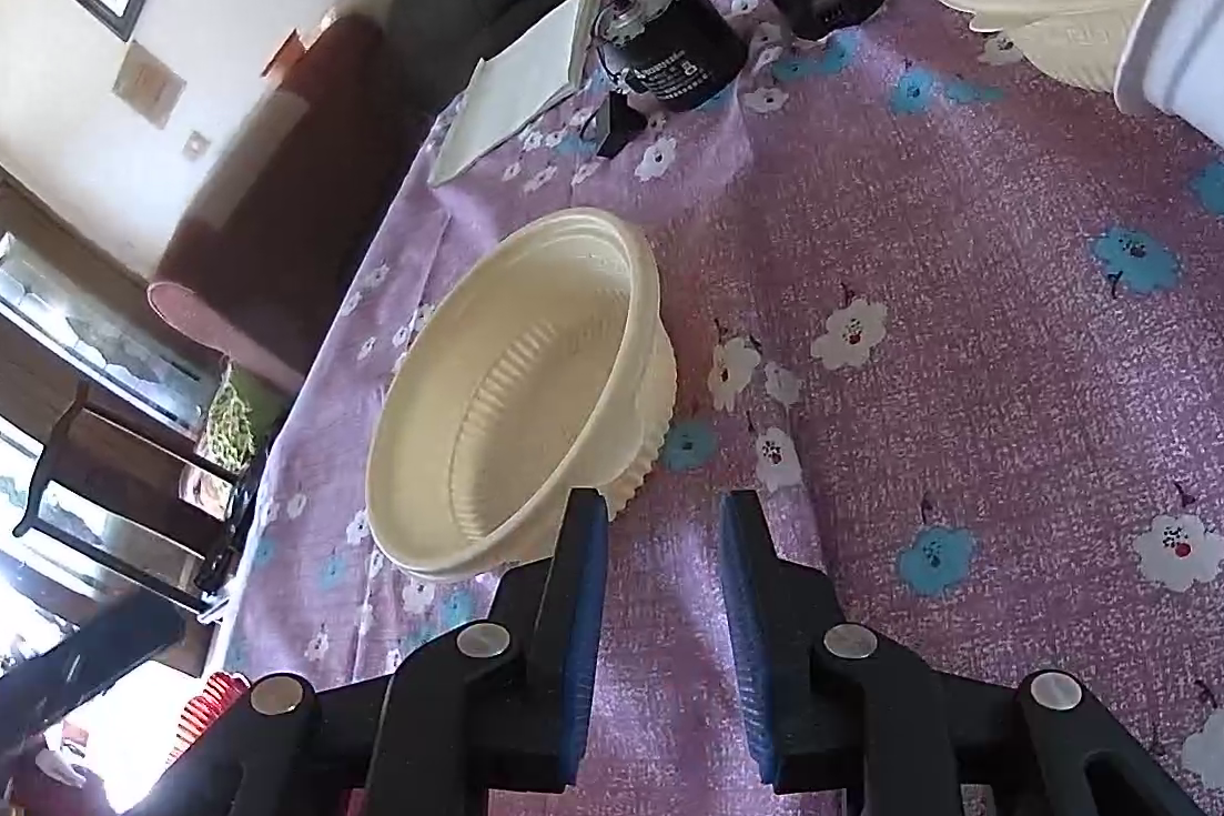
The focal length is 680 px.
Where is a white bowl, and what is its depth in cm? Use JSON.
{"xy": [539, 384], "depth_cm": 29.4}
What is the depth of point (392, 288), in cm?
49.9
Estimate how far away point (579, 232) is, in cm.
25.2
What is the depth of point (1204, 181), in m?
0.142
